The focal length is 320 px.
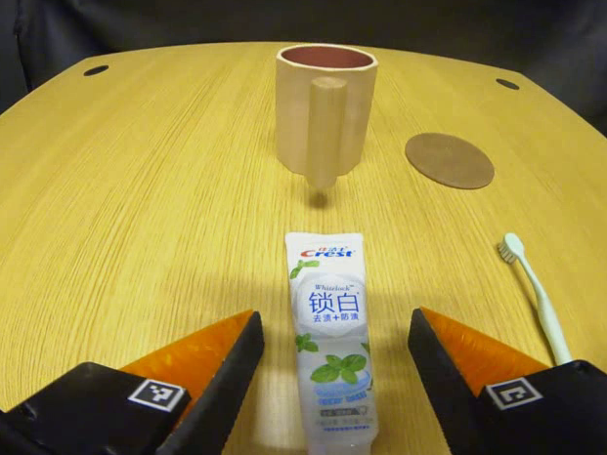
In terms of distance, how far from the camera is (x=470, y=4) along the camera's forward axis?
40.6 centimetres

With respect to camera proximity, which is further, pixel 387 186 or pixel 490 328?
pixel 387 186

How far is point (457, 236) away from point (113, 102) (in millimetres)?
433

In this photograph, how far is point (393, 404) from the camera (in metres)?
0.130

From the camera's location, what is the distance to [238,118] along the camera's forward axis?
0.971ft

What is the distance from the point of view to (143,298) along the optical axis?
0.537 feet

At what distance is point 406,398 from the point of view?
0.433 feet

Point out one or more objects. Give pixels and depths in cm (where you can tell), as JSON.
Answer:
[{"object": "coaster", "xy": [448, 161], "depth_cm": 25.4}, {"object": "toothbrush", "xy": [537, 297], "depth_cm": 15.8}, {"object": "toothpaste tube", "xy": [331, 295]}, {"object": "desk", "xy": [108, 206], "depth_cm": 20.7}, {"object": "cup", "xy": [325, 110], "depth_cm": 16.1}]

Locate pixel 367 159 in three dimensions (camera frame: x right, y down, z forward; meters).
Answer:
(0.053, -0.065, 0.253)

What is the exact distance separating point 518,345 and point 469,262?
0.073 m

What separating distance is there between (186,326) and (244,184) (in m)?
0.125

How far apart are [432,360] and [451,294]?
0.232 ft

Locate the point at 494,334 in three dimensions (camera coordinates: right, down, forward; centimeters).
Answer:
(10.9, 7.7, 15.1)

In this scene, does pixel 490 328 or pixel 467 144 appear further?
pixel 467 144

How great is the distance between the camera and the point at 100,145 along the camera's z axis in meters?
0.259

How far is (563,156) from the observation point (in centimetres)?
27.4

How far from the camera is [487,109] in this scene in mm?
337

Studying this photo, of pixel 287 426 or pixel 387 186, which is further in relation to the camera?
pixel 387 186
